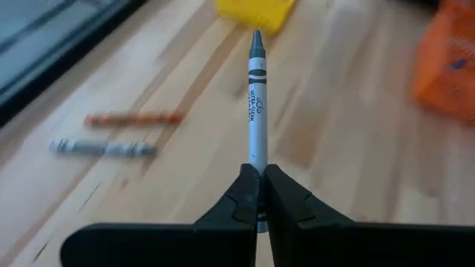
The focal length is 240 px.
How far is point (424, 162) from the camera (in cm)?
24.5
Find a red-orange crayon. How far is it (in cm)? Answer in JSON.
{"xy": [98, 119], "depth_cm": 23.3}
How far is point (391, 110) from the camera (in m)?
0.275
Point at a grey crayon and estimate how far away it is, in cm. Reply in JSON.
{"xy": [67, 147], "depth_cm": 21.6}
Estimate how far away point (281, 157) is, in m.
0.233
